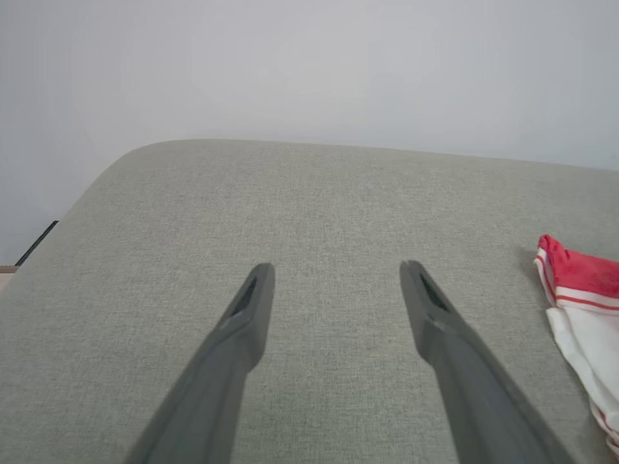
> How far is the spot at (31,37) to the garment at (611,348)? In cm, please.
approximately 83.8 cm
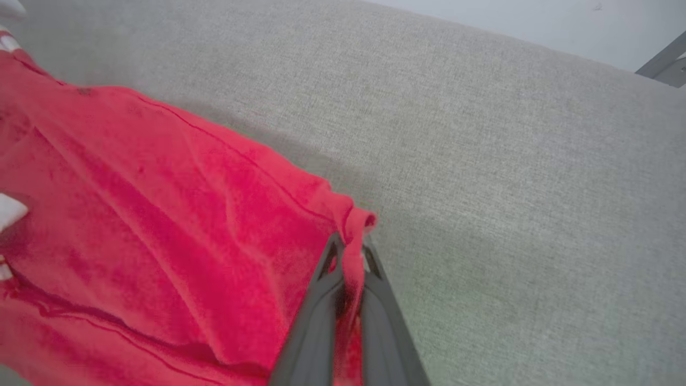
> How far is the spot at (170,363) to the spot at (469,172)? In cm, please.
approximately 22.9 cm
